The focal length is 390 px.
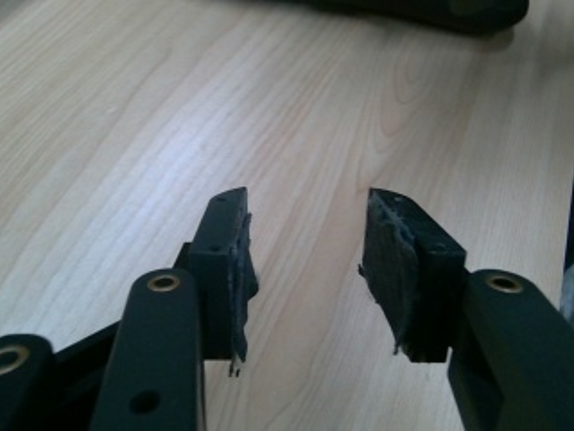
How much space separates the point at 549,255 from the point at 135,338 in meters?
0.249

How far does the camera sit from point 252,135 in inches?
8.09

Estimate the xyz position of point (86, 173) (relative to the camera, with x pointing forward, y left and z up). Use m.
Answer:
(0.172, 0.090, 0.019)

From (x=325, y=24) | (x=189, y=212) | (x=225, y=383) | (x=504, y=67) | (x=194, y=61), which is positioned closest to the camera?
(x=225, y=383)

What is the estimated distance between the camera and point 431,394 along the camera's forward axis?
0.179m

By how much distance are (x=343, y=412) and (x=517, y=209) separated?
16.3 cm

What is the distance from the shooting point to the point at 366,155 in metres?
0.223

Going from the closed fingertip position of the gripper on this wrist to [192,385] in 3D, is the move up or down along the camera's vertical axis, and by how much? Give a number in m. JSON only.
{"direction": "down", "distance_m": 0.021}

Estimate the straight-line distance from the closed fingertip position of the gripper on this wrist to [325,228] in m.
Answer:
0.086

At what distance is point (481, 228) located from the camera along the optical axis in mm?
226

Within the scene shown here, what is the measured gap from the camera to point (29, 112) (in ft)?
0.574

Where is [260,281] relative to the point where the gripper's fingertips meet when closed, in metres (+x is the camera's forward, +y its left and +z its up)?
(0.064, 0.017, -0.028)

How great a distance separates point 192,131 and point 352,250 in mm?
100

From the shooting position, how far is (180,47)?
0.215 meters

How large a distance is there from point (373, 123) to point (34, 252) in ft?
0.615

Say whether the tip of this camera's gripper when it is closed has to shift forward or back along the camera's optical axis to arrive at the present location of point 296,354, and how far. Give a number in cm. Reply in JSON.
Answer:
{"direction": "forward", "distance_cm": 5.6}

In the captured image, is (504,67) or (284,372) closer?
(284,372)

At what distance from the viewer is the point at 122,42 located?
0.673ft

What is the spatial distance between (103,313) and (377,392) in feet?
0.396

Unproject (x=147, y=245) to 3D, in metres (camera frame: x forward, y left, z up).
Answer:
(0.167, 0.061, -0.013)

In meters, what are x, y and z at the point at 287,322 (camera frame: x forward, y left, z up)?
(0.172, 0.000, -0.047)

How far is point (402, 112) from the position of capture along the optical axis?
0.803 feet

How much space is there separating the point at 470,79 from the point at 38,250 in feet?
0.929

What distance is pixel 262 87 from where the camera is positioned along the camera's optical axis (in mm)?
221

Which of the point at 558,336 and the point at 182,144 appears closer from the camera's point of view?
the point at 558,336

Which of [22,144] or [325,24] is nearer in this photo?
[22,144]

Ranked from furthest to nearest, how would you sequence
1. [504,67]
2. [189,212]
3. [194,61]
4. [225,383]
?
[504,67], [194,61], [189,212], [225,383]
